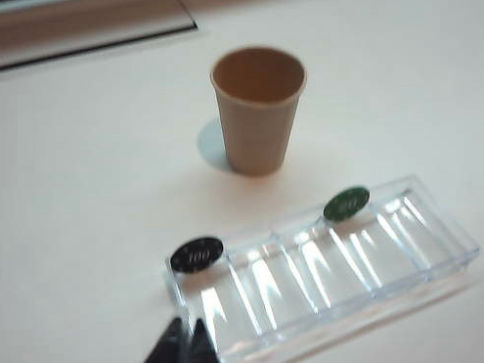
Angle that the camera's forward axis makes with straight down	40°
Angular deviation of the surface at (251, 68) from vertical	21°
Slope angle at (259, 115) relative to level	80°
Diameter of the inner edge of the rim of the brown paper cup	0.067 meters
